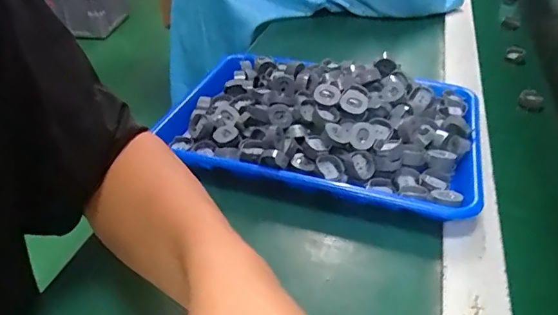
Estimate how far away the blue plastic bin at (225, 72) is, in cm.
51.8
